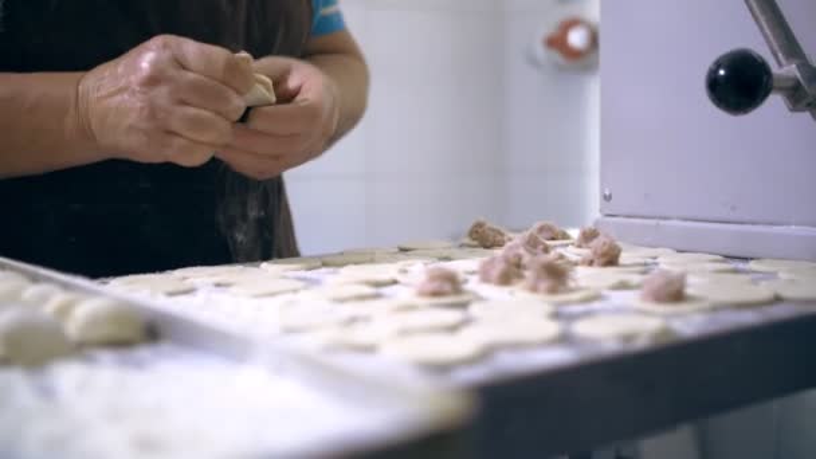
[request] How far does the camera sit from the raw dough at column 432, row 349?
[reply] 682 mm
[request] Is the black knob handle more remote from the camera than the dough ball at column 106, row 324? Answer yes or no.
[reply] Yes
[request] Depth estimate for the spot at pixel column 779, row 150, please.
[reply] 1016 mm
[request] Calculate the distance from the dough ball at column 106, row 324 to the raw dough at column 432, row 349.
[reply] 195 mm
